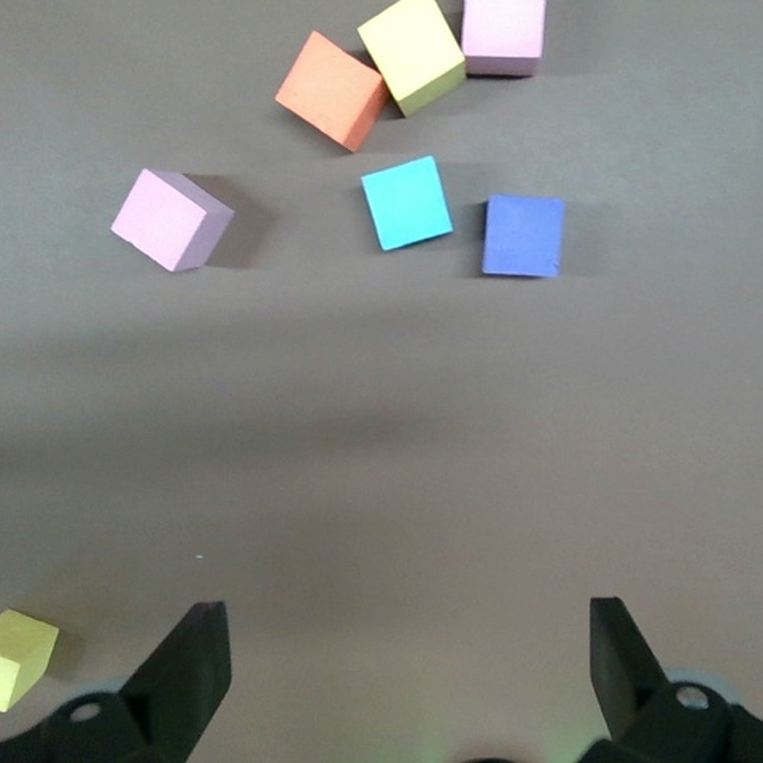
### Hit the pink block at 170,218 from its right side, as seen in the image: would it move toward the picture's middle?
No.

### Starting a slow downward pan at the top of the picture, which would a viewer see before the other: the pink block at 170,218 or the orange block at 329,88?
The orange block.

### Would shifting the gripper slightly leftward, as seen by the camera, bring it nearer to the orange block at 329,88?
Yes.

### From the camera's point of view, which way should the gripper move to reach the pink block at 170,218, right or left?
Left.

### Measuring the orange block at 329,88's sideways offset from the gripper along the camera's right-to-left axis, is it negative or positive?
Positive.

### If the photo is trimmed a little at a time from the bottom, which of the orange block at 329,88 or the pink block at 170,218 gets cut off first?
The pink block.

